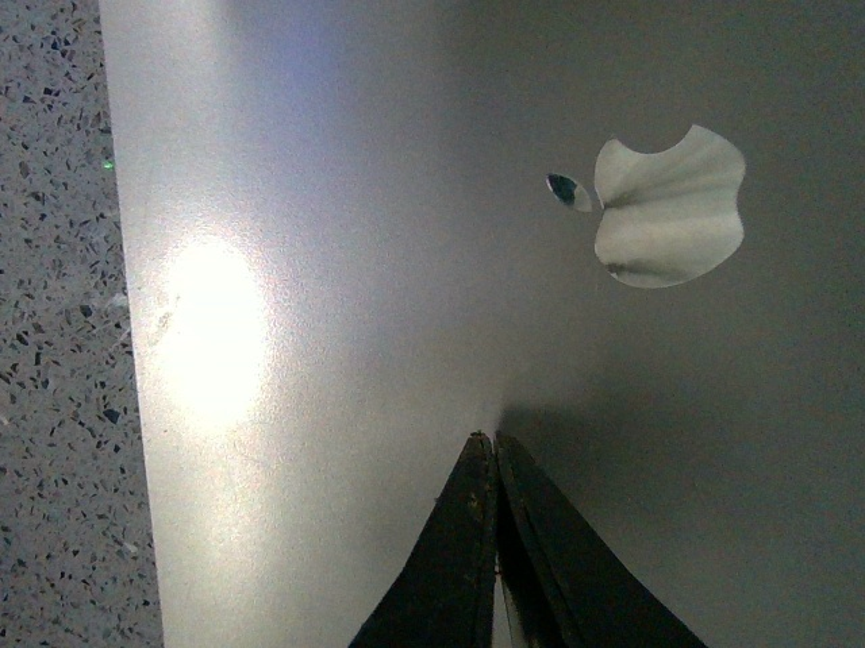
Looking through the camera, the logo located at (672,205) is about 10.5cm away.
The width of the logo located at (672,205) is 2.7cm.
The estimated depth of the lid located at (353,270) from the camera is 10.6cm.
